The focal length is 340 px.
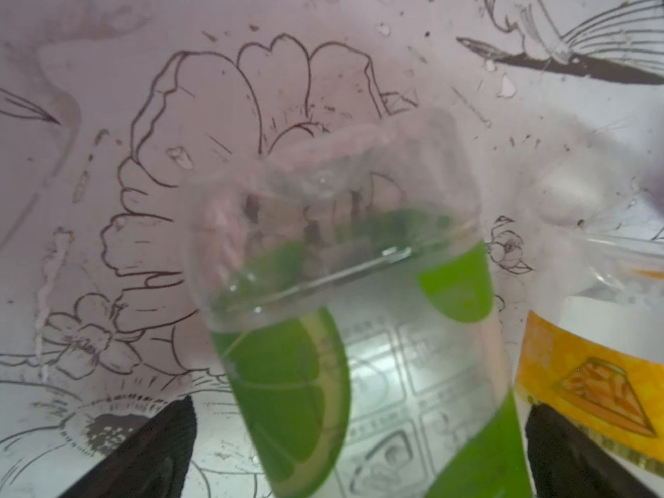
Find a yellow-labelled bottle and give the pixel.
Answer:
(628,404)

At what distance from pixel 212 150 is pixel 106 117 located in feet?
0.090

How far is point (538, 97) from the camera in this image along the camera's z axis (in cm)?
11.7

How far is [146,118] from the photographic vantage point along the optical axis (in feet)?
0.323

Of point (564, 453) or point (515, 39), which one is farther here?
point (515, 39)

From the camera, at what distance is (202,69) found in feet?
0.323

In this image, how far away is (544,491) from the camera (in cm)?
8.8

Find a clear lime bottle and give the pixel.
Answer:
(364, 300)

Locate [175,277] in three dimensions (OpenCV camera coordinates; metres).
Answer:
(-0.046, 0.008, 0.108)

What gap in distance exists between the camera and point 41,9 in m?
0.090

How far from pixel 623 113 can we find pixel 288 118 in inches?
5.23

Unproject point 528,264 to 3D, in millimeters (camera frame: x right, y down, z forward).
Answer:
(78, 6, 128)

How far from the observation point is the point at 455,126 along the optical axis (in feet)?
0.373

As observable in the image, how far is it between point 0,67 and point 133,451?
9.4 centimetres

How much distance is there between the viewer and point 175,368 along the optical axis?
0.113 meters

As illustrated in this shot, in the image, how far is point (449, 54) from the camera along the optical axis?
109mm

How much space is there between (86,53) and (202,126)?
3.2 centimetres

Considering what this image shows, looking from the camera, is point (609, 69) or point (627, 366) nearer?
point (627, 366)
